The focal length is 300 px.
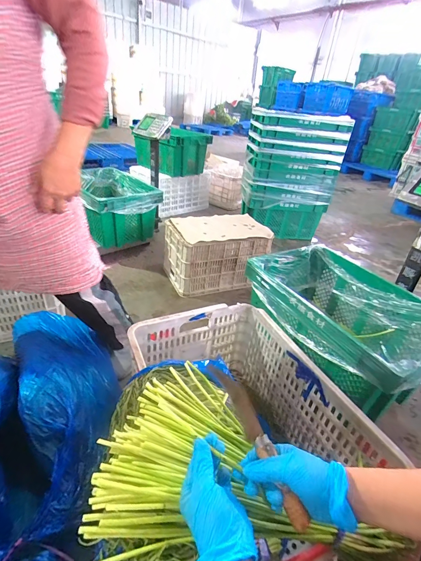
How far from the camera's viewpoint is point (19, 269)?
68.1 cm

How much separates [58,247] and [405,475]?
2.446ft

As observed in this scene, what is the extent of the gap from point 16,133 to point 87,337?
0.679 m

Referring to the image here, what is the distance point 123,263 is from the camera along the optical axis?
162.3 cm

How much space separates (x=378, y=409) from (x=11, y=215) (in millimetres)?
977

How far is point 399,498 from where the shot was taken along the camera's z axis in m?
0.323

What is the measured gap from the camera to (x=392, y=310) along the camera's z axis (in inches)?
38.62

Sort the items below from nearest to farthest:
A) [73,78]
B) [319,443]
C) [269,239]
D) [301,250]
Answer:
[73,78] → [319,443] → [301,250] → [269,239]

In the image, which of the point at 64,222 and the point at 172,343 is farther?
the point at 172,343

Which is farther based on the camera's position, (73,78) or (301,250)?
(301,250)

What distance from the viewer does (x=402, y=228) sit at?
2.325m

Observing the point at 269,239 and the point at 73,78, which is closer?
the point at 73,78

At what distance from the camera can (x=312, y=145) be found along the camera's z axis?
5.767ft

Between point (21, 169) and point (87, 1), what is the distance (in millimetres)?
298

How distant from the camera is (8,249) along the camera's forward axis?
0.627 metres

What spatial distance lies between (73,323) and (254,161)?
147.9cm

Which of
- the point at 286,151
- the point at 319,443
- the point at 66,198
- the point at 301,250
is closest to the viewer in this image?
the point at 66,198

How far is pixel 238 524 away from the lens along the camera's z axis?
31.9 centimetres

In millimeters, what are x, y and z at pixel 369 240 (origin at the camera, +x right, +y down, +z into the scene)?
(1176, -293, 2206)

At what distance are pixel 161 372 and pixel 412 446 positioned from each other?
2.741 ft

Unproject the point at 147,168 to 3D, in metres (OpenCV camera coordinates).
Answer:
(-0.445, -0.788, 2.090)

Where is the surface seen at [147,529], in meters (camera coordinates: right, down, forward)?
(-0.083, 0.330, 0.394)

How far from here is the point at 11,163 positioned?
548 mm
